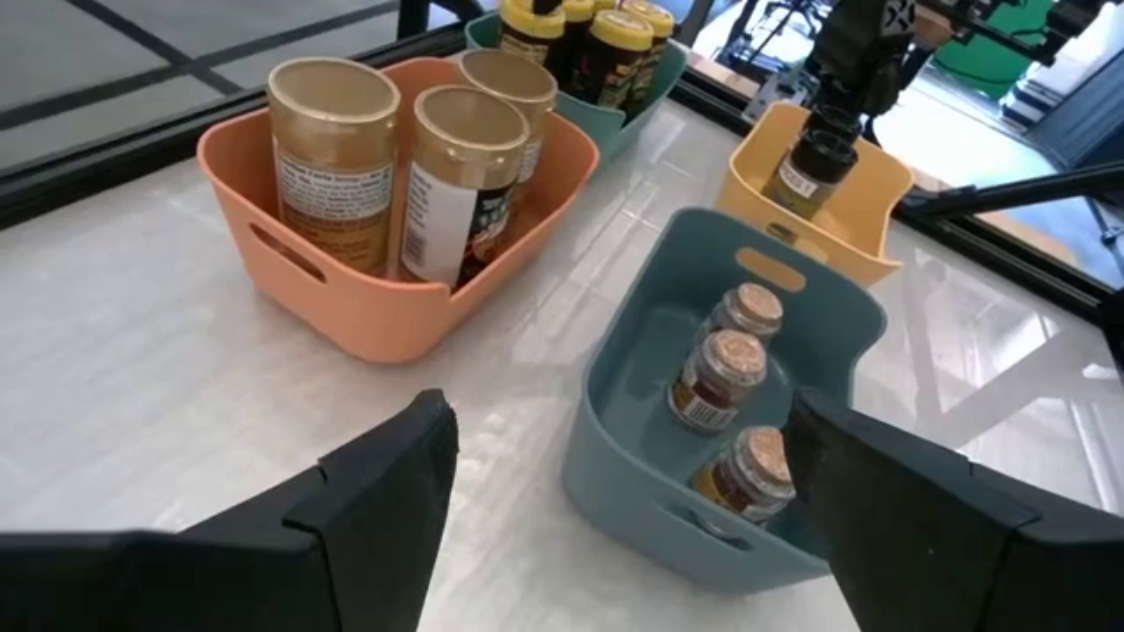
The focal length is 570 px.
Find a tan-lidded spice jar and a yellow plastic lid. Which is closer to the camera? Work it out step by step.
Tan-lidded spice jar: pixel (469, 129), depth ≈ 28.8 cm
Yellow plastic lid: pixel (610, 28), depth ≈ 43.5 cm
Depths: 28.8 < 43.5
Answer: tan-lidded spice jar
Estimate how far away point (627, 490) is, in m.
0.24
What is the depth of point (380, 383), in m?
0.30
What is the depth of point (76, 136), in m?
1.45
